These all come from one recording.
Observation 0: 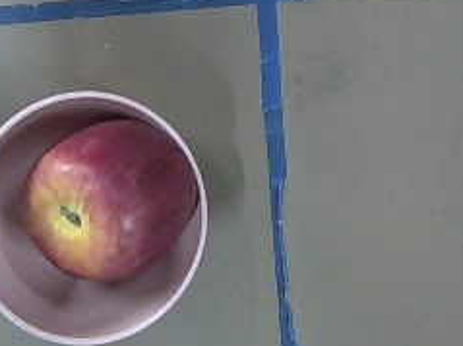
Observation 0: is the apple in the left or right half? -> Left
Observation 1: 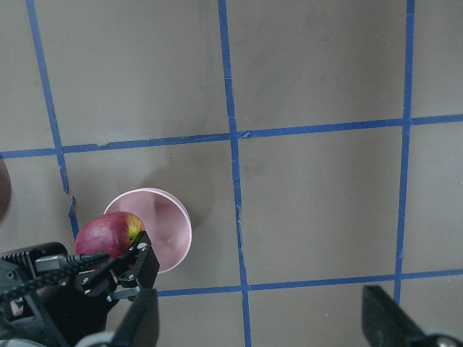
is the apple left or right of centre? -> Left
